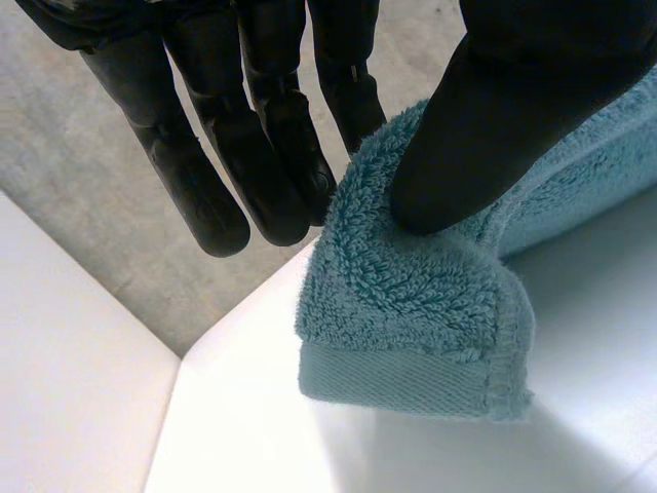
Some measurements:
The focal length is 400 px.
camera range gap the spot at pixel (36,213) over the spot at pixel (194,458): 215 mm
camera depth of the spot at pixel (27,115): 539 mm
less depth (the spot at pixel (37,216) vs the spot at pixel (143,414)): The spot at pixel (143,414)
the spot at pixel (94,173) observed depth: 570 mm
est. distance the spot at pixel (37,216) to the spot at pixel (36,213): 4 mm
